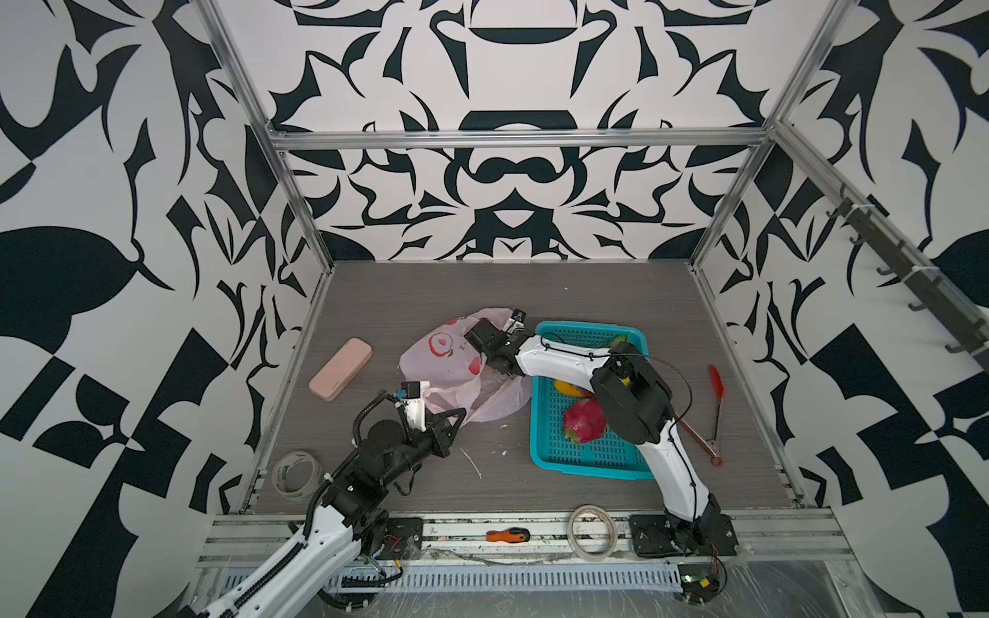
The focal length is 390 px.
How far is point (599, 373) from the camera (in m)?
0.572
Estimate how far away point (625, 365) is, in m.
0.617
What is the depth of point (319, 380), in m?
0.944
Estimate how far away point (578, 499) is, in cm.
80.4
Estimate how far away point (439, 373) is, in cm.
88.1
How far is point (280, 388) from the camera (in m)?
1.022
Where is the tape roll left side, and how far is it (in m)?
(287, 459), 0.814 m
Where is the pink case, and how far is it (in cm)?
(354, 354), 99.1 cm
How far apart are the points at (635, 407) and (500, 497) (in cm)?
39.9
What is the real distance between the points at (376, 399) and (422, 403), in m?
0.144
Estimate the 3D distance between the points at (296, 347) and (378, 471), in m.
0.629
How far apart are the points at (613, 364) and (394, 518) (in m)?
0.535
